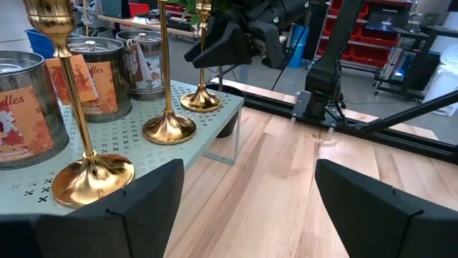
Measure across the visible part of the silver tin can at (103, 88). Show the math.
True span ~ 10.8 cm
Edge pixels: (94, 37), (109, 121)
Apparent span = sqrt((109 - 94)**2 + (121 - 37)**2) = 85 px
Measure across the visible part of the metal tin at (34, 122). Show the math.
True span ~ 10.7 cm
Edge pixels: (34, 54), (34, 163)
Apparent span = 163 - 54 = 109 px
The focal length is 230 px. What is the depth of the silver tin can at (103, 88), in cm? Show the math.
Distance = focal length * true span / apparent span = 230 * 10.8 / 85 = 29.2 cm
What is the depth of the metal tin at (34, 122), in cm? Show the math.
Distance = focal length * true span / apparent span = 230 * 10.7 / 109 = 22.6 cm
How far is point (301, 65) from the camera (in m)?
3.935
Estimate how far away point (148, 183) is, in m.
0.077
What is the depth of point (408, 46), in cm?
354.0
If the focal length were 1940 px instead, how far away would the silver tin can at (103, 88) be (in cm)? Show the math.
Distance = focal length * true span / apparent span = 1940 * 10.8 / 85 = 246.5 cm
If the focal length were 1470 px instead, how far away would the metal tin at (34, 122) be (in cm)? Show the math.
Distance = focal length * true span / apparent span = 1470 * 10.7 / 109 = 144.3 cm
